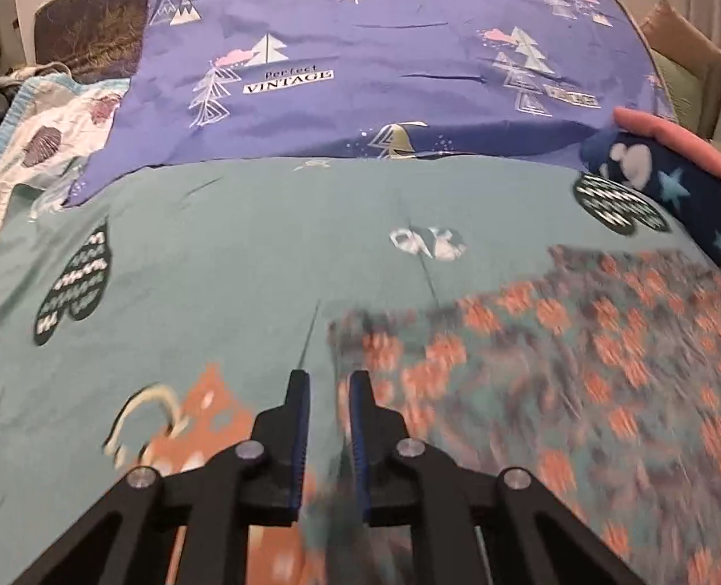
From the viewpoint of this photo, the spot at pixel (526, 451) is 12.3 cm away.
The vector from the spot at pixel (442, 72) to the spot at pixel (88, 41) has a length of 93.0 cm.
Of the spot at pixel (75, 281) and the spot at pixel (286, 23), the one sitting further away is the spot at pixel (286, 23).
